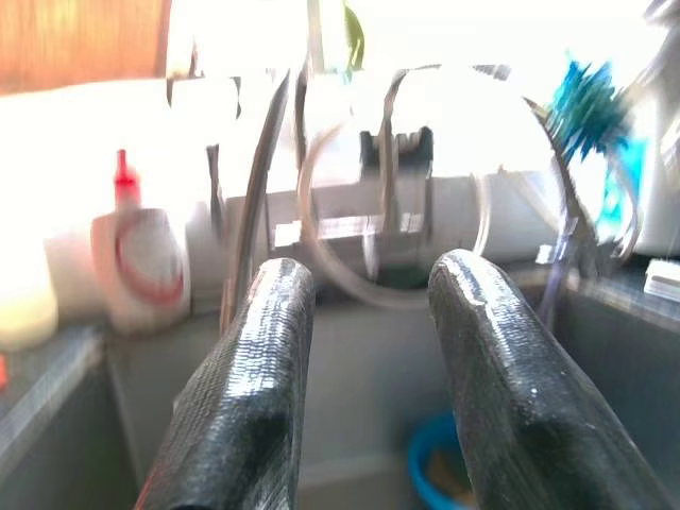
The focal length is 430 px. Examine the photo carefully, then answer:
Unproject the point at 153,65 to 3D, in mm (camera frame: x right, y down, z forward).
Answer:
(-194, -192, 427)

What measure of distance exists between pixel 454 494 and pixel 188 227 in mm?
402

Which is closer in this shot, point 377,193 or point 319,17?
point 319,17

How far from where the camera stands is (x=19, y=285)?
411mm

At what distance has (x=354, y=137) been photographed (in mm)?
477

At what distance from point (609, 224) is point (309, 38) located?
0.399 meters

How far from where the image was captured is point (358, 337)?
1.548 ft

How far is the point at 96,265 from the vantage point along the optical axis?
40.3 centimetres

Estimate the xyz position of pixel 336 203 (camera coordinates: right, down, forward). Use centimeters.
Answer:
(-0.8, -5.9, 49.8)

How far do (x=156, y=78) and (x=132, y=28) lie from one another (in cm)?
4.8

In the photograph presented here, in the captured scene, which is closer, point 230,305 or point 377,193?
point 230,305

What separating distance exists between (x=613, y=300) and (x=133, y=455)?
0.518m

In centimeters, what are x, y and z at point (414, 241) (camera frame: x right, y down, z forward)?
(8.1, -1.4, 47.9)

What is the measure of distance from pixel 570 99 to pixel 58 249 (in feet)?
1.677

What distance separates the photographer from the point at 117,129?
435 mm

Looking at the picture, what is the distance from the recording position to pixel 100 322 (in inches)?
17.57

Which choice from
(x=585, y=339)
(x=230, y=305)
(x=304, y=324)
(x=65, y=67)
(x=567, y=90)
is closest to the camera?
(x=304, y=324)

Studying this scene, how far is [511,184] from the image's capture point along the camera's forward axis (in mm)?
526

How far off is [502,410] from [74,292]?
0.498m

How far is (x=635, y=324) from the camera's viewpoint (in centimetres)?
39.8

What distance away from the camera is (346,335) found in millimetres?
468

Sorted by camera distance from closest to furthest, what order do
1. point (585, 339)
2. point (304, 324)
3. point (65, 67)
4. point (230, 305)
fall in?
point (304, 324) < point (230, 305) < point (65, 67) < point (585, 339)

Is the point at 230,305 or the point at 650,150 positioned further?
the point at 650,150
